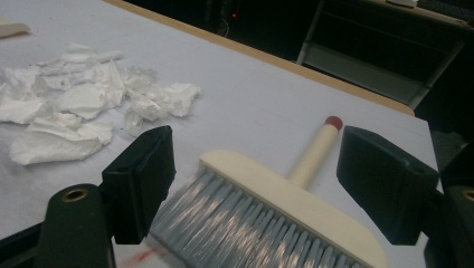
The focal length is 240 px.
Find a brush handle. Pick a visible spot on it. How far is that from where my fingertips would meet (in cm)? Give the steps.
Where the fingertips would meet: pixel (255, 152), depth ≈ 11.2 cm
Brush handle: pixel (302, 175), depth ≈ 23.6 cm
Ahead = object depth − fingertip depth = 23.6 − 11.2 = 12.4 cm
Right of the fingertips ≈ 5.6 cm
Down from the fingertips ≈ 3.2 cm
Distance = √(ahead² + right² + down²) = √(12.4² + 5.6² + 3.2²) = 14.0 cm
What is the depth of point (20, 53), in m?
0.328
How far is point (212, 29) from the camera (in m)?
1.798
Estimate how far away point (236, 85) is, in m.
0.364
